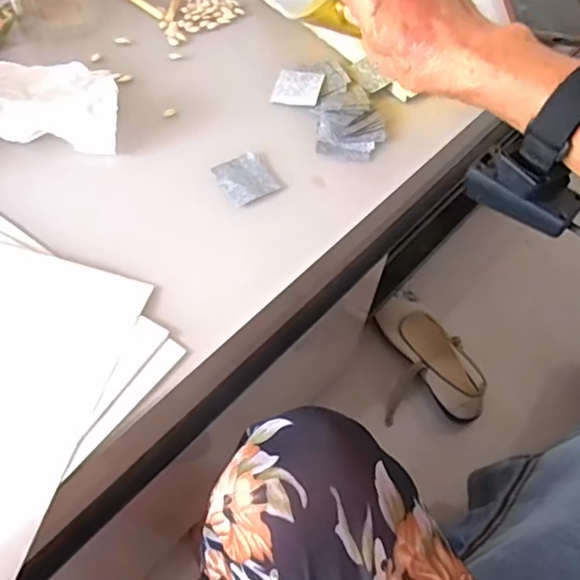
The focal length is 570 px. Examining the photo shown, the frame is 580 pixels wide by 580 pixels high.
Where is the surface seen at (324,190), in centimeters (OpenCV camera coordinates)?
(2.6, -7.5, 42.7)

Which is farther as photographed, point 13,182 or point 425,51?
point 13,182

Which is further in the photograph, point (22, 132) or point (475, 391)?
point (475, 391)

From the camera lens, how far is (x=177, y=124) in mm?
453

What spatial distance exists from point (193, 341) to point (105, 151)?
174 mm

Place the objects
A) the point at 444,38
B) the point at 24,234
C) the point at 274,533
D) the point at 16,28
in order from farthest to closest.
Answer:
the point at 16,28 → the point at 24,234 → the point at 444,38 → the point at 274,533

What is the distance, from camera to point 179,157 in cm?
43.6

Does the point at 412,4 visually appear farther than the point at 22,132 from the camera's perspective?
No

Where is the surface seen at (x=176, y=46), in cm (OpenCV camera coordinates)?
(-10.1, -21.7, 50.5)

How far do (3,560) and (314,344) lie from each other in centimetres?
56.4

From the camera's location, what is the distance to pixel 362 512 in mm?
277

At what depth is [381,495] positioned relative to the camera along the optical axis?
284mm

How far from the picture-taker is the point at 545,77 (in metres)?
0.319

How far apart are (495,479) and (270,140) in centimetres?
41.2

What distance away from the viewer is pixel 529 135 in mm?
331

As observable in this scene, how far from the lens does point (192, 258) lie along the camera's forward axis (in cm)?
38.5

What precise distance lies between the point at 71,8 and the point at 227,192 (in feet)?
0.862

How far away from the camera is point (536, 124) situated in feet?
1.064

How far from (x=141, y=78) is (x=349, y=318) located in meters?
0.460

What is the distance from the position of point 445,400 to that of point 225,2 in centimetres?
56.2

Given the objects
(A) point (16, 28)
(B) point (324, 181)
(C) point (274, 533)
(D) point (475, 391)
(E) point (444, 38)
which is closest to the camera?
(C) point (274, 533)

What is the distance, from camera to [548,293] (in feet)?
2.897

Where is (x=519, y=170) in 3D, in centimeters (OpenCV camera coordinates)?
(13.6, -7.1, 33.7)
